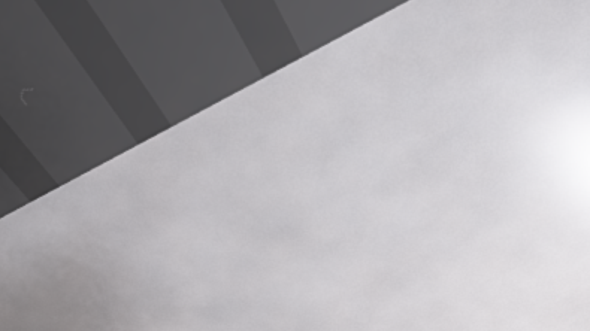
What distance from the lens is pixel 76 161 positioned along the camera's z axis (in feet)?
0.638

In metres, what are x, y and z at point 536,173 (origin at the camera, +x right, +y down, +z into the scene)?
(0.097, 0.004, 0.214)

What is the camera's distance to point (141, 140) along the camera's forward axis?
19.3cm

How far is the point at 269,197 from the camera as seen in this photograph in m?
0.210

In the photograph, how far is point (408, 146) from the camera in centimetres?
20.4

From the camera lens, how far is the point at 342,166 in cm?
20.6

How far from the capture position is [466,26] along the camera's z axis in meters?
0.184

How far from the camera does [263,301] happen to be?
23.7 cm

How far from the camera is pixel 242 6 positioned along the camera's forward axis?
17.3 cm

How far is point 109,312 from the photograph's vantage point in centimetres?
23.3

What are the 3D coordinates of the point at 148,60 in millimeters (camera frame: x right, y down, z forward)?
(-54, -39, 178)
